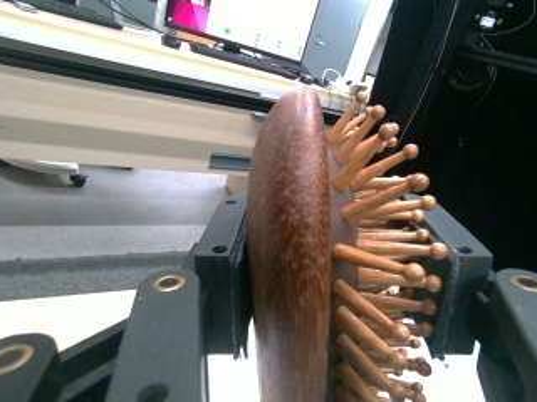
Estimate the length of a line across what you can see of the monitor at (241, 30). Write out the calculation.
Physical size ≈ 56.0 cm
Edge pixels: (180, 30), (309, 30)
Apparent size = 309 − 180 = 129 px
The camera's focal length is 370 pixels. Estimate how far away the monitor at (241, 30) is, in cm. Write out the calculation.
Depth = focal length × physical size ÷ apparent size = 370 × 56.0 ÷ 129 = 160.6 cm
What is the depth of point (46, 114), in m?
1.087
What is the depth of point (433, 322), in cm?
8.3
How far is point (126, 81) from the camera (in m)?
0.853
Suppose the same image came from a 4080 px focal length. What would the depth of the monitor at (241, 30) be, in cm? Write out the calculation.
Depth = focal length × physical size ÷ apparent size = 4080 × 56.0 ÷ 129 = 1771.2 cm
